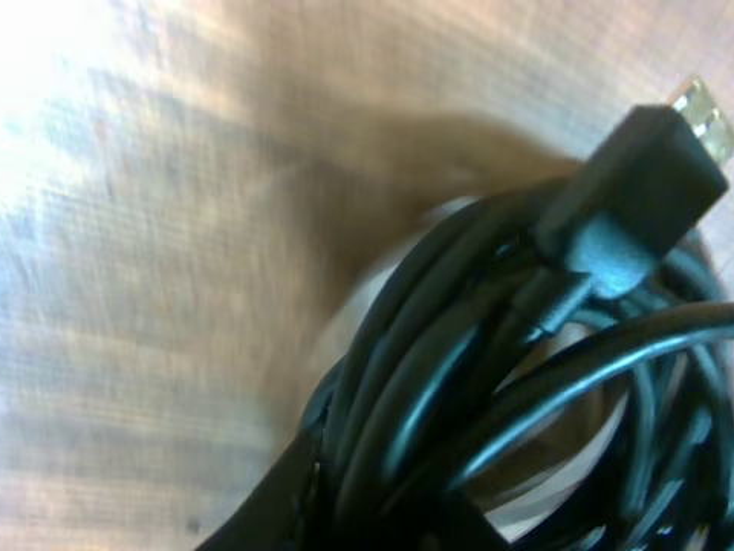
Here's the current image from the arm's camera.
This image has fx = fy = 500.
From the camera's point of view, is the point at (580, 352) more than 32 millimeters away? Yep.
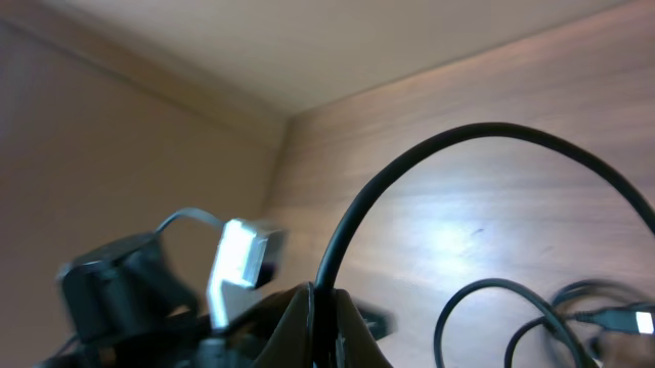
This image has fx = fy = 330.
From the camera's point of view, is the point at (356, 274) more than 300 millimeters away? Yep.
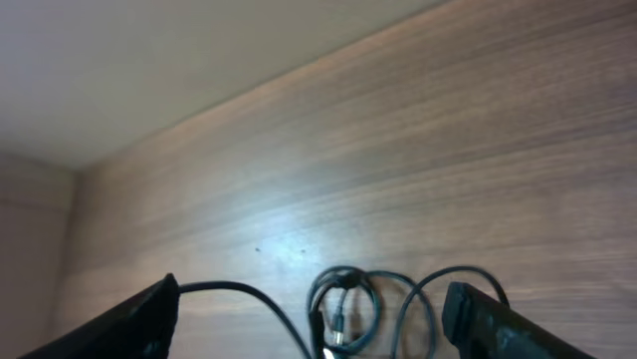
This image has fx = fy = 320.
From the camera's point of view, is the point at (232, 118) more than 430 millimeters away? Yep.
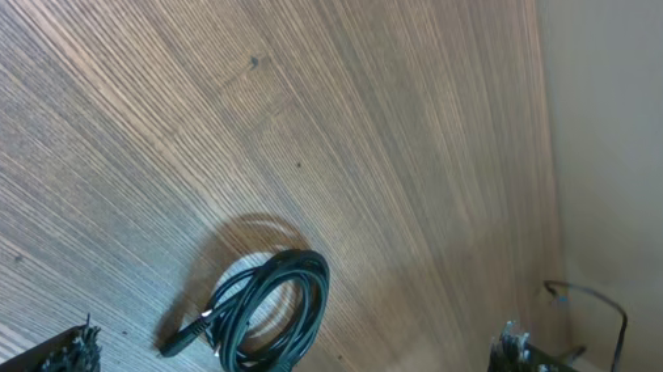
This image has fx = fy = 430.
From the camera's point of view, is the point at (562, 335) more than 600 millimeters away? Yep.
